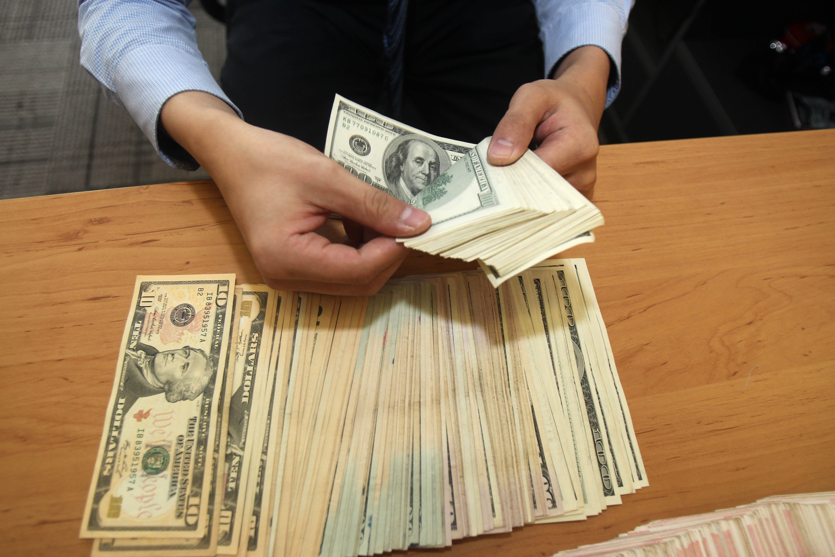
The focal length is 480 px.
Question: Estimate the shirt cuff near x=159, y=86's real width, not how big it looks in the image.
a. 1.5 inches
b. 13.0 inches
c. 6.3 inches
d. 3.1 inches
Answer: d

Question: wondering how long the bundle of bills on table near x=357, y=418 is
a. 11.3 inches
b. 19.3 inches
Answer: a

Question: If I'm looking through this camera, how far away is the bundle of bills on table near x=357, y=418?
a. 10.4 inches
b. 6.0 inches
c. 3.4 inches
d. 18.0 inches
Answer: a

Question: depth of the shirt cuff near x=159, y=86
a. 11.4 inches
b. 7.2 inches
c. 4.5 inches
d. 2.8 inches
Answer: a

